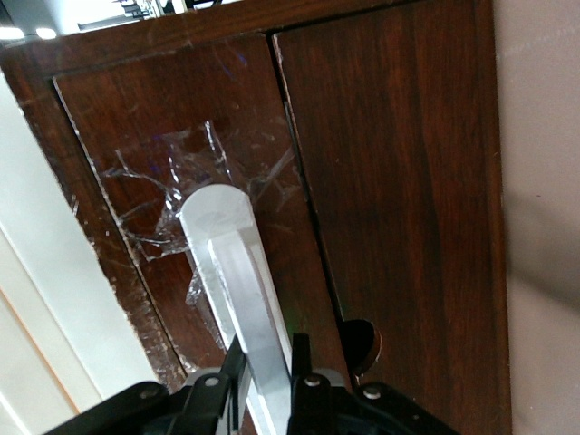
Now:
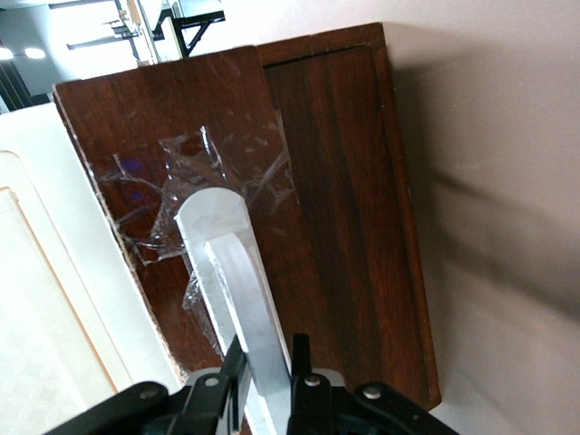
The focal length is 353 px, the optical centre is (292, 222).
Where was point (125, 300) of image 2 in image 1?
[123, 349]
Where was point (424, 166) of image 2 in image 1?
[539, 168]
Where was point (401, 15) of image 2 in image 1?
out of view
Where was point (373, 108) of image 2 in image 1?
[469, 84]
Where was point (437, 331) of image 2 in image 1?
[520, 375]
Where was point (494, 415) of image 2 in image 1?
out of view
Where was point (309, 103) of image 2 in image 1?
[383, 77]
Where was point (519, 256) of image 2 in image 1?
out of view
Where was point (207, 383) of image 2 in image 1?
on the gripper
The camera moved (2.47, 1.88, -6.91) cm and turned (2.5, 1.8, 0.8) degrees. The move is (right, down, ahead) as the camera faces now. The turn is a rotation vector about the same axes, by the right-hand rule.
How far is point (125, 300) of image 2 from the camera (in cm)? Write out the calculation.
Same point in image 1: (123, 349)
Lens distortion: small
Without the rotation = (123, 349) rotated by (-2.5, -1.8, -0.8) degrees = (108, 371)
Disparity in y = 371 - 300 = 71 px
Pixels from centre = 371 - 222 = 149 px
Depth = (focal length * move down - pixels from centre * move ahead) / disparity = (353 * 1.88 - 149 * (-6.91)) / 71 = (663.64 - (-1029.59)) / 71 = 1693.23 / 71 = 23.8 cm
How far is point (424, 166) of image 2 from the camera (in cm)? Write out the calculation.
Same point in image 1: (539, 168)
Lens distortion: small
Without the rotation = (539, 168) rotated by (-2.5, -1.8, -0.8) degrees = (521, 181)
Disparity in x = 521 - 424 = 97 px
Pixels from centre = 521 - 292 = 229 px
Depth = (focal length * move right - pixels from centre * move ahead) / disparity = (353 * 2.47 - 229 * (-6.91)) / 97 = (871.91 - (-1582.39)) / 97 = 2454.3 / 97 = 25.3 cm
